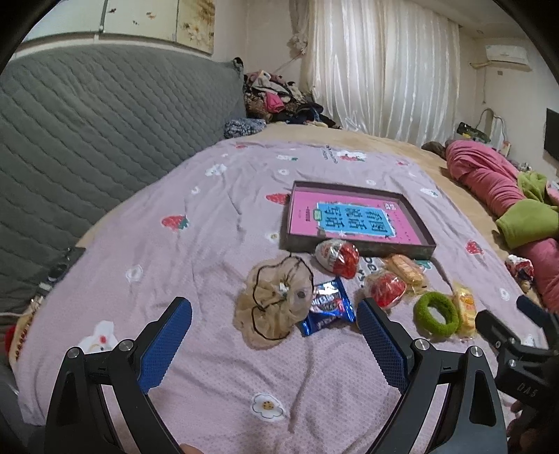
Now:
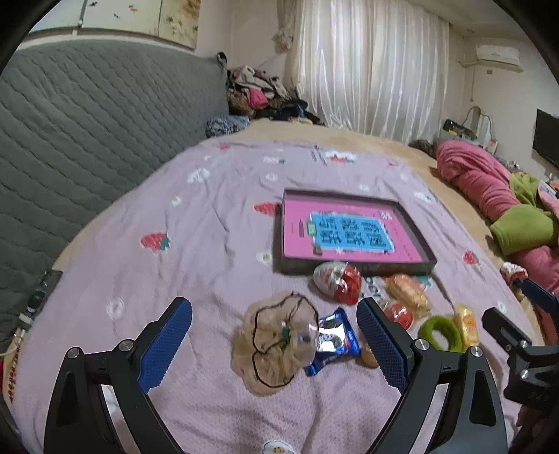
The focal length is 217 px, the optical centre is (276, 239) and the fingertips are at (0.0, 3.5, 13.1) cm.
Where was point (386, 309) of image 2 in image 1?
[379, 278]
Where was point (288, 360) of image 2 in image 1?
[284, 315]
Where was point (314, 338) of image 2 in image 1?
[309, 298]
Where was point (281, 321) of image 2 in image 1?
[279, 282]
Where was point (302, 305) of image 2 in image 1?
[300, 268]
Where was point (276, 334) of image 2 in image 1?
[275, 294]
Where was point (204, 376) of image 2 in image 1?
[207, 330]
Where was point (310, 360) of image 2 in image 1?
[304, 315]
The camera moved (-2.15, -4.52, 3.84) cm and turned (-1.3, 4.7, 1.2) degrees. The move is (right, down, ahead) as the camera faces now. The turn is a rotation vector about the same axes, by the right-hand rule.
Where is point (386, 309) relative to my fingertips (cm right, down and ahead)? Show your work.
Match in image 1: (379, 278)
Lens distortion: too large to triangulate
Estimated depth ≈ 23.1 cm
Right of the camera ≈ 13.5 cm
Down from the camera ≈ 8.6 cm
From the fingertips = (right, down, depth) − fingertips = (13.5, 8.6, 23.1) − (0.0, 3.5, 13.1) = (13.5, 5.1, 10.0) cm
Between the fingers? no
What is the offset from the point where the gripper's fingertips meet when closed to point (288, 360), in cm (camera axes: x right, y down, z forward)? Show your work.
Match in image 1: (284, 315)
Lens distortion: too large to triangulate
Estimated depth ≈ 19.6 cm
Right of the camera ≈ 1.2 cm
Down from the camera ≈ 12.4 cm
From the fingertips = (right, down, depth) − fingertips = (1.2, 12.4, 19.6) − (0.0, 3.5, 13.1) = (1.2, 8.9, 6.5) cm
Between the fingers? no
